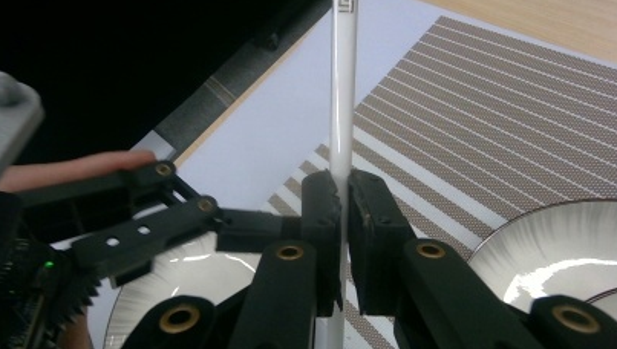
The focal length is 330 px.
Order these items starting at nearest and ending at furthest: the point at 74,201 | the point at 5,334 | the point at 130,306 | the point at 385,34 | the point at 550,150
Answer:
the point at 5,334, the point at 74,201, the point at 550,150, the point at 130,306, the point at 385,34

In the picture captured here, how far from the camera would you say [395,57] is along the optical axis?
0.35 meters

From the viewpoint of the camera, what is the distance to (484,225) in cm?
24.9

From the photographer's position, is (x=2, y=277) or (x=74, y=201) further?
(x=74, y=201)

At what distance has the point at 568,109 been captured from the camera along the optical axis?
0.861 ft

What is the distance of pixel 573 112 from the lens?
0.853 ft

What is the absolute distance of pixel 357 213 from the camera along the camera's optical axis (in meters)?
0.09

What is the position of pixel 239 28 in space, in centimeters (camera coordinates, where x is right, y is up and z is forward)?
(-28.2, 59.9, 135.8)

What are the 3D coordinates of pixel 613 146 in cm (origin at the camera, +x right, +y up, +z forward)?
(22.1, 2.1, 24.0)

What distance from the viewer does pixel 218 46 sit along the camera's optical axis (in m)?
1.33

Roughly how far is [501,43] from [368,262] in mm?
321

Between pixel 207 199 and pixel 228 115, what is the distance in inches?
11.93

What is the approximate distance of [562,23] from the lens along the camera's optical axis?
319 mm

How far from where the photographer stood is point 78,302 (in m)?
0.11

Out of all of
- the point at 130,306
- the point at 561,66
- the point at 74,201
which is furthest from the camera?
the point at 130,306

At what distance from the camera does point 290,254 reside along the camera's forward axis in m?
0.07

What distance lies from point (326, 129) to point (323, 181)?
0.26m

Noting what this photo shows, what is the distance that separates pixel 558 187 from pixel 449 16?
20.8cm

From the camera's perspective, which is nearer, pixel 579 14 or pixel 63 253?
pixel 63 253

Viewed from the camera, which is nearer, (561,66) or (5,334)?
(5,334)

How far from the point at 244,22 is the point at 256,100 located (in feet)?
3.65

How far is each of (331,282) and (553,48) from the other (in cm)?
33.0

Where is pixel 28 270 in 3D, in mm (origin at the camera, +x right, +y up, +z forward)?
(-80, -27, 94)
